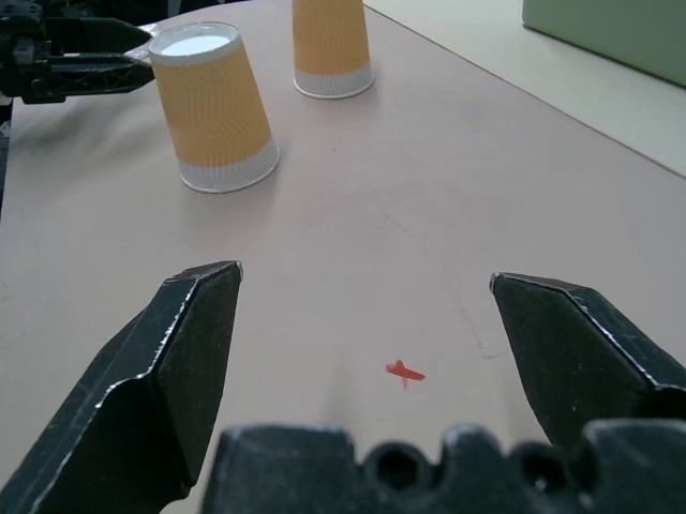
Query: I'm curious how wide the paper cup at (225, 147) is.
Result: I'd estimate 58 mm.
Query: Okay, and how long is the paper cup at (225, 147)?
Result: It's about 100 mm long.
Query: Please report the distance between the lens and the paper cup at (225, 147).
Result: About 261 mm.
